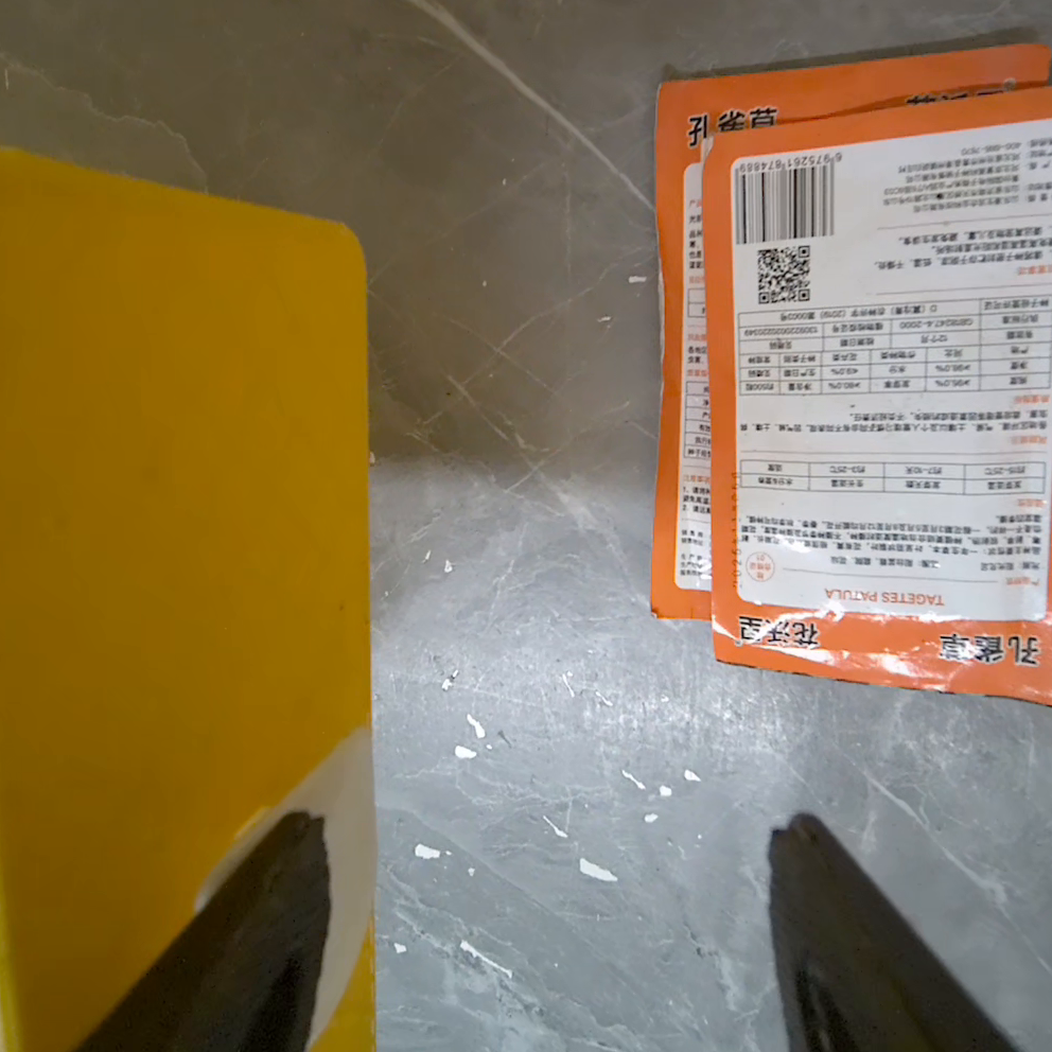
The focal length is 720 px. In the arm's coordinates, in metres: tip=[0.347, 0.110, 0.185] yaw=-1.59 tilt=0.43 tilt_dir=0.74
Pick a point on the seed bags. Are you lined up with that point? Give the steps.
Seed bags: at (884, 378)
Going straight down, the gripper lands at: (683, 518)
Error right in the image ≈ 0.062 m
Error up in the image ≈ 0.049 m
Image right, in the arm's axes = (cos(yaw), sin(yaw)) = (cos(-1.59), sin(-1.59)) = (-0.019, -1.000)
Image up, in the arm's axes = (-sin(yaw), cos(yaw)) = (1.000, -0.019)
Move = error right × image right + error up × image up = 0.062 × (-0.019, -1.000) + 0.049 × (1.000, -0.019) = (0.048, -0.063) m
New position = tip + move = (0.347, 0.110) + (0.048, -0.063) = (0.395, 0.047) m
Length of the move = √(0.048² + (-0.063)²) = 0.079 m
Lined up (within 0.02 m)? 0.079 ≥ 0.02, so no
